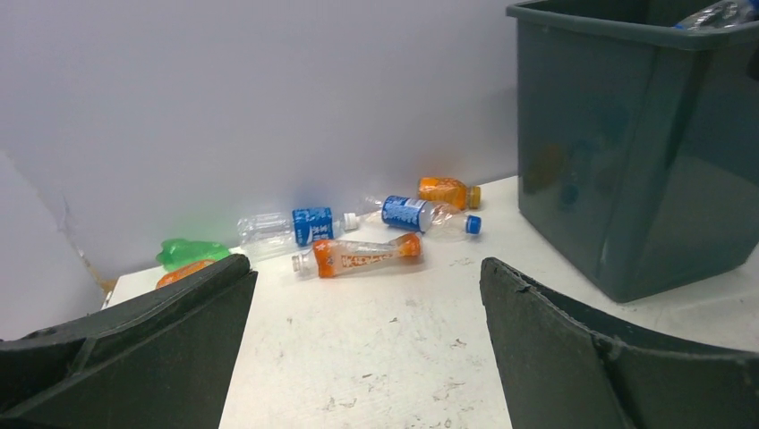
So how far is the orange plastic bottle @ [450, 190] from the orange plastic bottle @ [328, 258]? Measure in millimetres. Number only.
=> 260
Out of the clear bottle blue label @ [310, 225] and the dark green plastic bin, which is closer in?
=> dark green plastic bin
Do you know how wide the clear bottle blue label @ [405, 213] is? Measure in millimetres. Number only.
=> 71
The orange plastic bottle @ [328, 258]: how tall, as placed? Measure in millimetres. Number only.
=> 58
